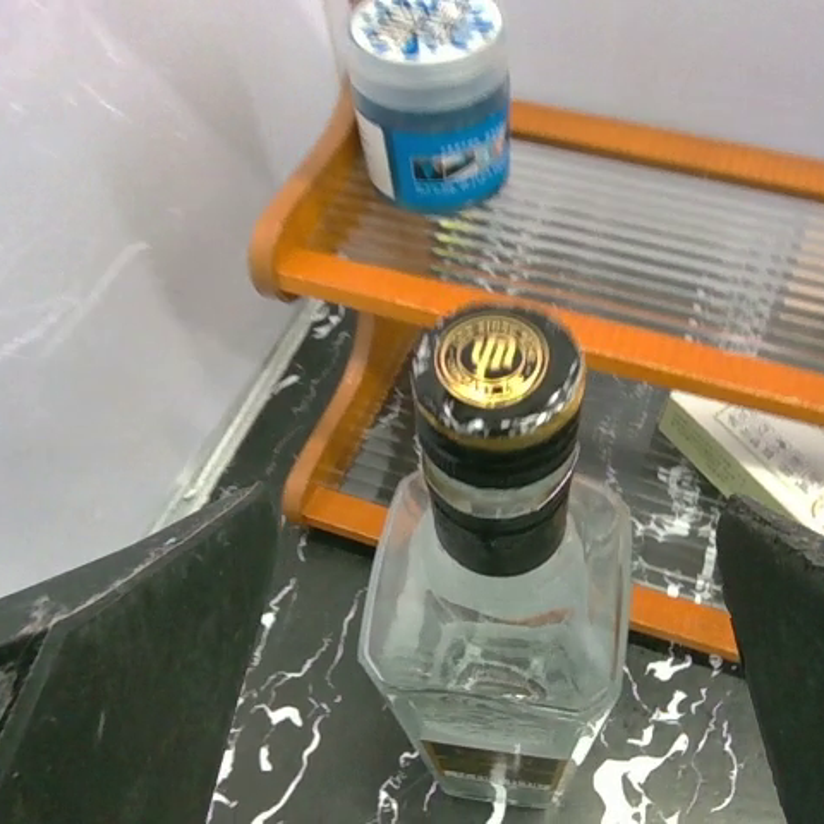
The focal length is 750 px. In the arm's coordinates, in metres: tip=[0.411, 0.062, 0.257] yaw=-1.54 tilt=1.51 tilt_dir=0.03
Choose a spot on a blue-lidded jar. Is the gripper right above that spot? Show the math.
Blue-lidded jar: at (428, 43)
Going straight down, the gripper lands at: (491, 507)
Error right in the image ≈ -0.025 m
Error up in the image ≈ 0.201 m
Image right, in the arm's axes = (cos(yaw), sin(yaw)) = (cos(-1.54), sin(-1.54)) = (0.031, -1.000)
Image up, in the arm's axes = (-sin(yaw), cos(yaw)) = (1.000, 0.031)
Move = error right * image right + error up * image up = -0.025 * (0.031, -1.000) + 0.201 * (1.000, 0.031) = (0.200, 0.031) m
New position = tip + move = (0.411, 0.062) + (0.200, 0.031) = (0.611, 0.093) m
Length of the move = sqrt(0.200^2 + 0.031^2) = 0.202 m
Lined up (within 0.02 m)? 0.202 >= 0.02, so no
